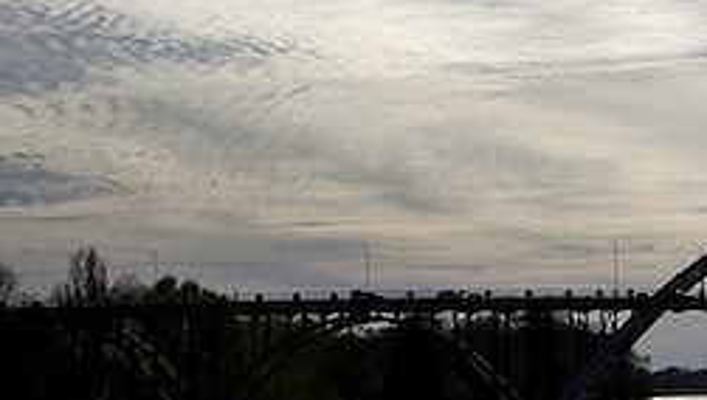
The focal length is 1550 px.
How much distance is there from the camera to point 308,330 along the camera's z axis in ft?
257

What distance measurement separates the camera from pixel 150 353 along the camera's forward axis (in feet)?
254

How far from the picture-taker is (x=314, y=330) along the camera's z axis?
7792cm

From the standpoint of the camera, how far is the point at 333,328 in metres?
78.7

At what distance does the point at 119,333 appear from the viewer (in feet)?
256
